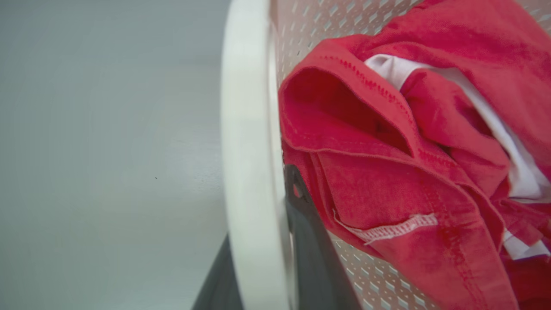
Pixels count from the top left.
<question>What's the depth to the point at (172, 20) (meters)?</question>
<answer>0.206 meters</answer>
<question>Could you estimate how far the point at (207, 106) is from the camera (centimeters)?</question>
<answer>21.4 centimeters</answer>
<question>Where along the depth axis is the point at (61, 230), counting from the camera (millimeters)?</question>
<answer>204 millimeters</answer>
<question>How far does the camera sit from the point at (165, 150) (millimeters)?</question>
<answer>213 millimeters</answer>
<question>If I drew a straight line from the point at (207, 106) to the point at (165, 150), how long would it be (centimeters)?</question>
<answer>6.3 centimeters</answer>
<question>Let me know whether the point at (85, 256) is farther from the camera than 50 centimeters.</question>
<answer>no</answer>
